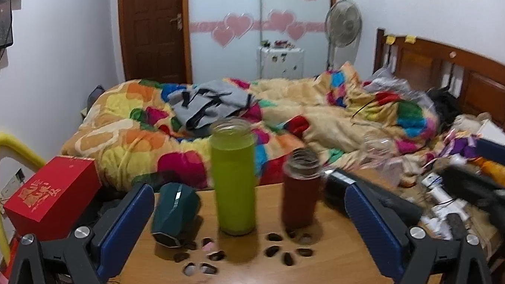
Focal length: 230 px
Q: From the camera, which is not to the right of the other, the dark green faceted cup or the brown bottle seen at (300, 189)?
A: The dark green faceted cup
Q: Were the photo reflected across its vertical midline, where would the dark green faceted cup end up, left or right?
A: Right
